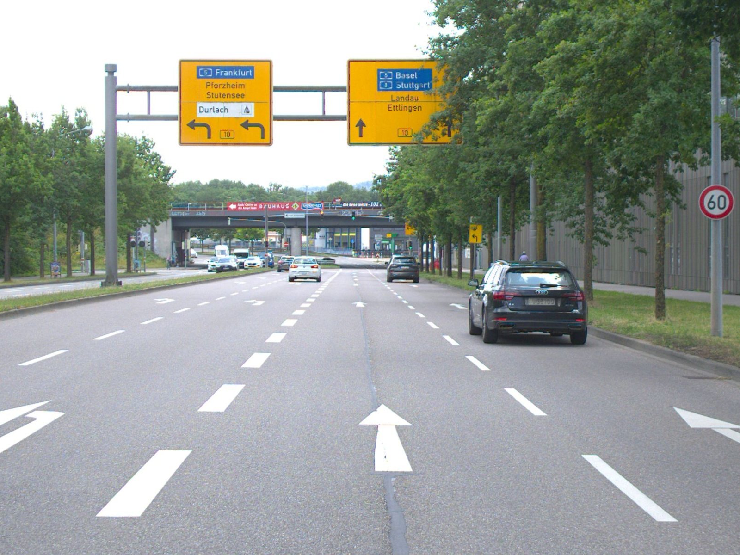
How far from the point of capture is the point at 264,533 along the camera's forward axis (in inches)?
331

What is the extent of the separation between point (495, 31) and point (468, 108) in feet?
21.9

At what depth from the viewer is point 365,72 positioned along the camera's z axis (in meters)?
54.6

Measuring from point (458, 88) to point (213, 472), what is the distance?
147ft

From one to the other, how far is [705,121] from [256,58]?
25228 mm

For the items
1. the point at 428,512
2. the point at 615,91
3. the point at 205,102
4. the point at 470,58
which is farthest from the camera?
the point at 205,102

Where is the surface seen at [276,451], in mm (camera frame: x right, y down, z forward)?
(-699, 1291, 11872)

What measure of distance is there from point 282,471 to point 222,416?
3621mm

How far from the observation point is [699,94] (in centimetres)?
3027

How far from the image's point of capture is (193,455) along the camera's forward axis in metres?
11.6

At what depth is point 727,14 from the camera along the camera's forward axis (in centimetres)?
2419

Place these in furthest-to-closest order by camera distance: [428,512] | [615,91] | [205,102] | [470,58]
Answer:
1. [205,102]
2. [470,58]
3. [615,91]
4. [428,512]

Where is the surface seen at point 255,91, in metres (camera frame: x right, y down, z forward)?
(-3.97, -6.37, 54.59)

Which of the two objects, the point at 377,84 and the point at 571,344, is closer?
the point at 571,344

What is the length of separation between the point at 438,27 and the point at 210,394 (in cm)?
3731

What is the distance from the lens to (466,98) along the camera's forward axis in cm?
5464

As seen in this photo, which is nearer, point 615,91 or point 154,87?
point 615,91

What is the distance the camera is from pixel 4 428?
43.7 feet

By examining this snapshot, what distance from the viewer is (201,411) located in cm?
1492

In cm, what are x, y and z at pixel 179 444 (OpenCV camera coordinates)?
(-148, 128, 1224)

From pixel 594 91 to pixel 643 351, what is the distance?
840 centimetres

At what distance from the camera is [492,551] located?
8.06m
